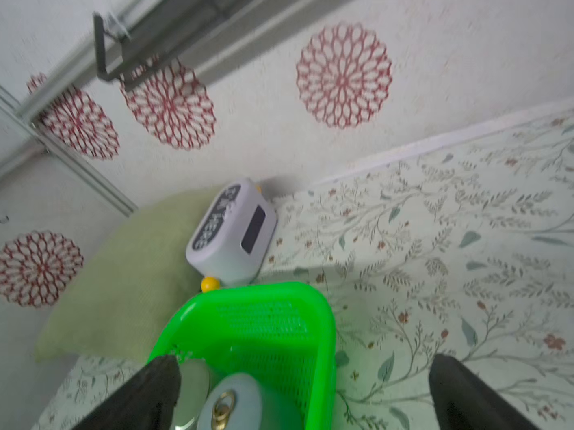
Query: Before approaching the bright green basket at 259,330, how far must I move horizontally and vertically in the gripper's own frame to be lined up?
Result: Move the gripper 6.7 cm to the left and 22.7 cm down.
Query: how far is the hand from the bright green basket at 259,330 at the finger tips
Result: Distance is 32.6 cm.
